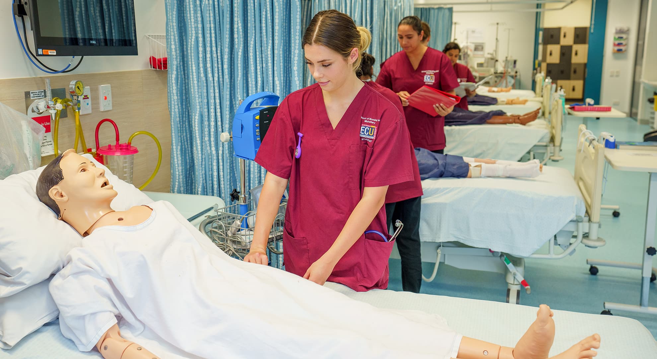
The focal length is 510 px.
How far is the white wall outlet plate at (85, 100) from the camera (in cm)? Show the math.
Edges: (84, 86), (86, 114)
Actual size ≈ 12.8 cm
Apparent size = √((86 - 84)² + (114 - 86)²) = 28 px
Distance from the camera = focal length · actual size / apparent size = 510 · 12.8 / 28 = 233.1 cm
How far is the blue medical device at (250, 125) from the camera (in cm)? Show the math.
Edges: (264, 91), (236, 156)
Actual size ≈ 28.0 cm
Apparent size = √((264 - 236)² + (156 - 91)²) = 71 px
Distance from the camera = focal length · actual size / apparent size = 510 · 28.0 / 71 = 201.1 cm
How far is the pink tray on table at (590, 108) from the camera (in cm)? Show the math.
Edges: (569, 108), (611, 108)
Actual size ≈ 40.9 cm
Apparent size = 611 - 569 = 42 px
Distance from the camera = focal length · actual size / apparent size = 510 · 40.9 / 42 = 496.6 cm
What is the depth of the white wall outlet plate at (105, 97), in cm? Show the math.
Edges: (104, 84), (106, 111)
Actual size ≈ 12.8 cm
Apparent size = √((106 - 104)² + (111 - 84)²) = 27 px
Distance from the camera = focal length · actual size / apparent size = 510 · 12.8 / 27 = 241.8 cm
